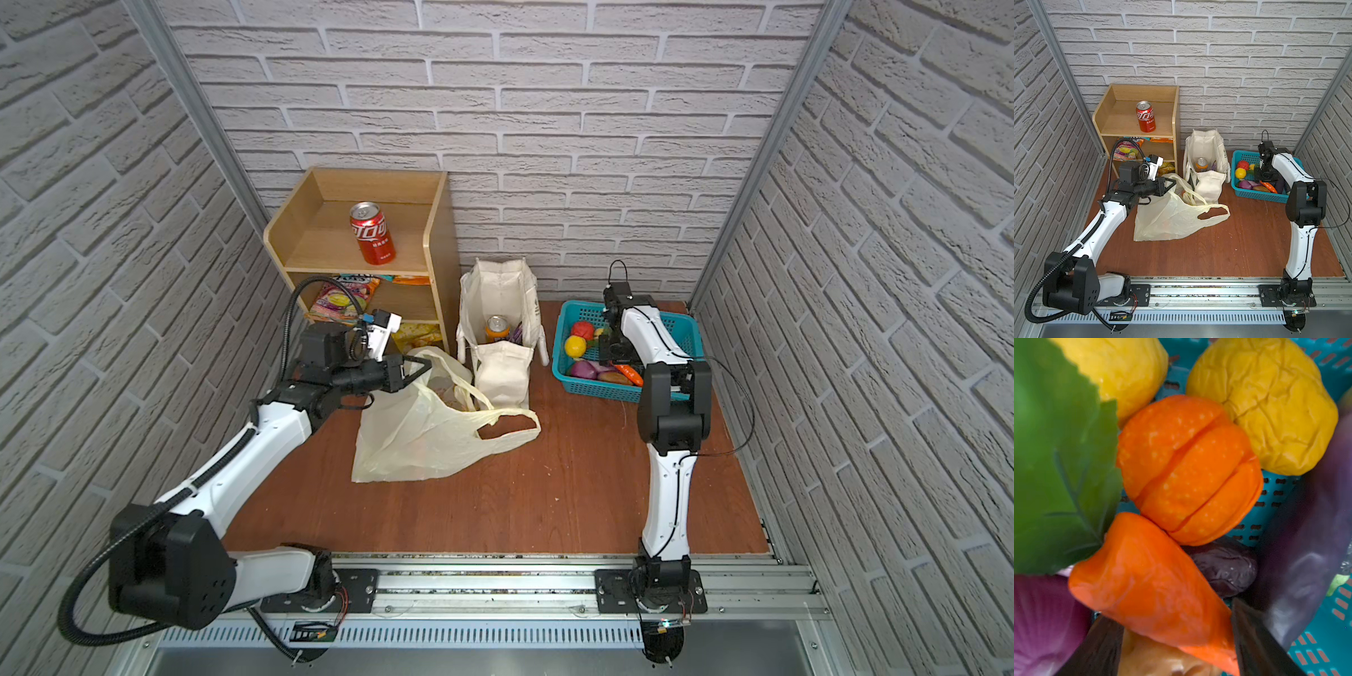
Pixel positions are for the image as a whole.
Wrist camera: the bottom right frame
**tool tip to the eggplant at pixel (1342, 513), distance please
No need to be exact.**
About 4 inches straight-line.

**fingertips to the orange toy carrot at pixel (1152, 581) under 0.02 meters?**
no

